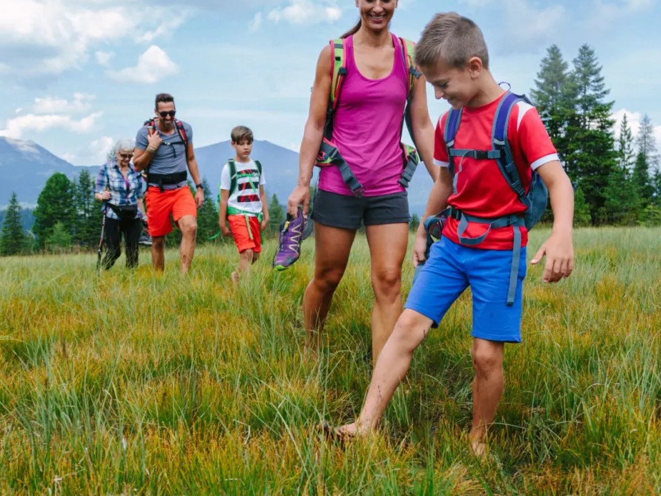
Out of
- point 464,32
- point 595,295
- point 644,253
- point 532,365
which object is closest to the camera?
point 464,32

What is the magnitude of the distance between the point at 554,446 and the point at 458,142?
137 centimetres

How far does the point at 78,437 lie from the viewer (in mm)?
2228

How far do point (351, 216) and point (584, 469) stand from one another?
1994mm

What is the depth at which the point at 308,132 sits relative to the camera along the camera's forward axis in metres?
3.69

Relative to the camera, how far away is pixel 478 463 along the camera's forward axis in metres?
2.20

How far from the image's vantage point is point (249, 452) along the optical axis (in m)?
2.09

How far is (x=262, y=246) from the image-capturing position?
969 centimetres

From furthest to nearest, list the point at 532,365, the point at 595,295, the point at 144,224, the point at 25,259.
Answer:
the point at 25,259
the point at 144,224
the point at 595,295
the point at 532,365

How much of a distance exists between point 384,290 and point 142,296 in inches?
105

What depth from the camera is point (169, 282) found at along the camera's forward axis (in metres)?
6.21

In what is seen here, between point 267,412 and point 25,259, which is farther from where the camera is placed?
point 25,259

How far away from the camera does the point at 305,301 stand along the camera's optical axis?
4.00 meters

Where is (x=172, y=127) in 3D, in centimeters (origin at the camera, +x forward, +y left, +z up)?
(822, 207, 158)

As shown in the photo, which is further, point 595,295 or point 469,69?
point 595,295

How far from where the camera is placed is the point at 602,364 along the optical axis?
10.2ft

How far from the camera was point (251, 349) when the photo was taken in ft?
12.0

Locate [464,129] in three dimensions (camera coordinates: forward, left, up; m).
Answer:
(2.72, -0.60, 0.52)

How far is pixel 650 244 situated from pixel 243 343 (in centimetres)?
715

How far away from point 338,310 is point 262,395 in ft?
7.04

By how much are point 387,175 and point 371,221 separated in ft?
0.95

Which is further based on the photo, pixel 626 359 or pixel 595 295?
pixel 595 295

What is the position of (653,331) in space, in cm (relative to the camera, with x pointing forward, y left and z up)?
(371, -201, -52)
